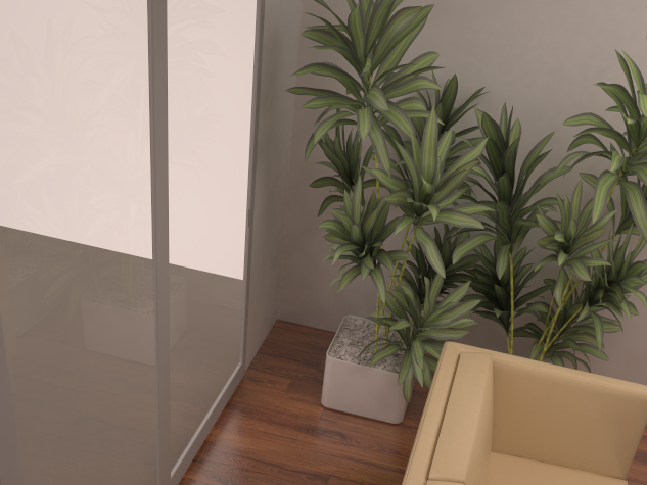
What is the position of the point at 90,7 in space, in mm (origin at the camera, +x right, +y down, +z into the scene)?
(-583, -580, 2404)

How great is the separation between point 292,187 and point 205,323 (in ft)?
3.88

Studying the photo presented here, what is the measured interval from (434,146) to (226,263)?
1.04m

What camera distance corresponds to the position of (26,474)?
97.0 inches

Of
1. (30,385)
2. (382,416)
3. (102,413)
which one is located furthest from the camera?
(382,416)

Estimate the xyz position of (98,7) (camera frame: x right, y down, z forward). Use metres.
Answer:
(-0.57, -0.59, 2.45)

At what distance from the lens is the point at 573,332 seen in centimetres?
440

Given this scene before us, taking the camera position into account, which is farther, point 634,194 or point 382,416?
point 382,416

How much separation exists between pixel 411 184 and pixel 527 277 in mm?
713

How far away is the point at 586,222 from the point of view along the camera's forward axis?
363 centimetres

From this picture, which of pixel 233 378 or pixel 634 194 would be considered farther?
pixel 233 378

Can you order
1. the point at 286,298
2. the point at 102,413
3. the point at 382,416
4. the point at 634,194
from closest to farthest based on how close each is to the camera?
1. the point at 102,413
2. the point at 634,194
3. the point at 382,416
4. the point at 286,298

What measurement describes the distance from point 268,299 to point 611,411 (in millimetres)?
2011

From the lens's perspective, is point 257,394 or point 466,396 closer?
point 466,396

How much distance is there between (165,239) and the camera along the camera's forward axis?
317 centimetres

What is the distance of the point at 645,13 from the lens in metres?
3.99

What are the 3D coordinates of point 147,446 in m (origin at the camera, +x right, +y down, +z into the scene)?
(-0.68, 0.78, 3.40)

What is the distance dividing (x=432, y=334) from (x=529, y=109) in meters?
1.13

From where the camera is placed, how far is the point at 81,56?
7.86 ft

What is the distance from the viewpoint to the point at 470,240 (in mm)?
3991

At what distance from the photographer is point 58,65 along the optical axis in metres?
2.29

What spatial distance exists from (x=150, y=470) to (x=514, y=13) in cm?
250

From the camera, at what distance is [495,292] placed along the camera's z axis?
429 cm
